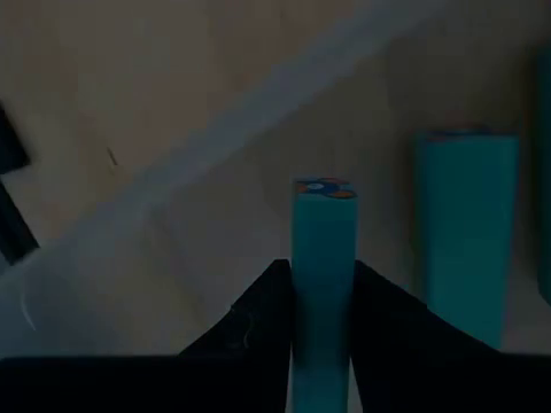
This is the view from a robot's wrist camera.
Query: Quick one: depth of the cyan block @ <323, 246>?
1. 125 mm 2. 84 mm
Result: 2
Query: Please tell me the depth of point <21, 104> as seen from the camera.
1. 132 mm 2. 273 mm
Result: 1
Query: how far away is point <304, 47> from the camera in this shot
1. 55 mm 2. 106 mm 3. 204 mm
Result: 2
